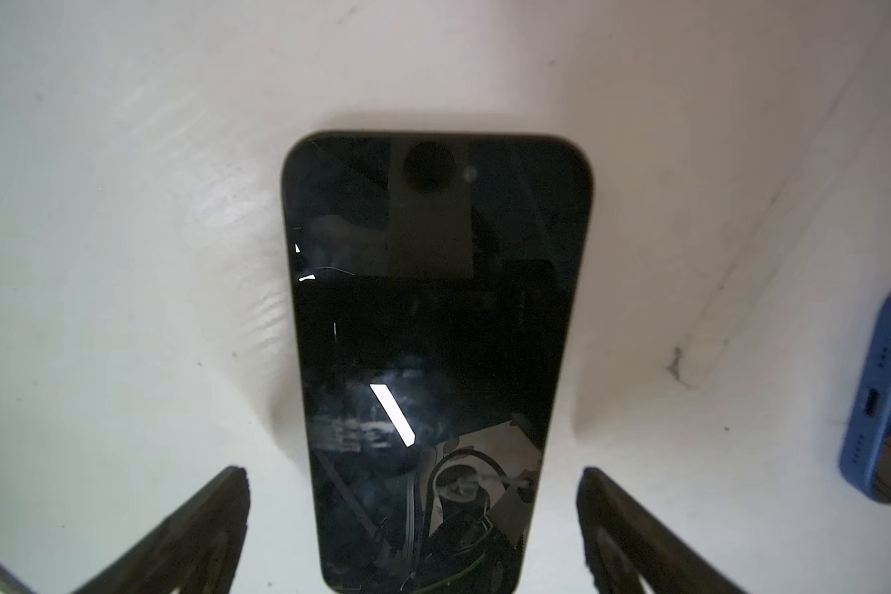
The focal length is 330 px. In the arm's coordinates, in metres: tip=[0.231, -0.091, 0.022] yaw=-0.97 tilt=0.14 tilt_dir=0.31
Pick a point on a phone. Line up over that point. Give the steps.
Phone: pixel (435, 228)
Spot straight below the gripper: (411, 461)
Offset right in the picture ≈ 0.006 m
Offset up in the picture ≈ 0.067 m
Picture right, in the arm's axes = (cos(yaw), sin(yaw)) = (cos(-0.97), sin(-0.97)) = (0.565, -0.825)
Picture up, in the arm's axes = (-sin(yaw), cos(yaw)) = (0.825, 0.565)
Move = offset right × picture right + offset up × picture up = 0.006 × (0.565, -0.825) + 0.067 × (0.825, 0.565) = (0.059, 0.033) m
New position = tip + move = (0.231, -0.091) + (0.059, 0.033) = (0.290, -0.058) m
Length of the move = √(0.059² + 0.033²) = 0.068 m
Already lined up (within 0.02 m)? 0.068 ≥ 0.02, so no
